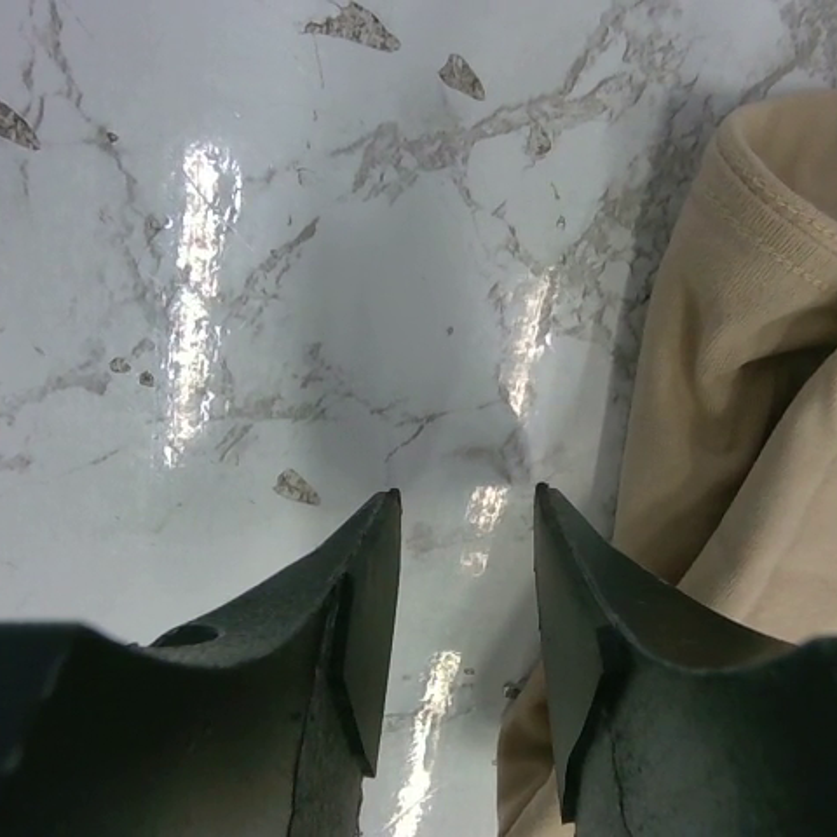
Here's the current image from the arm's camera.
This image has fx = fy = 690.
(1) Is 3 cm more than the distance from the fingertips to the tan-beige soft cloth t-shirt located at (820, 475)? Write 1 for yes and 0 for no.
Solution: 0
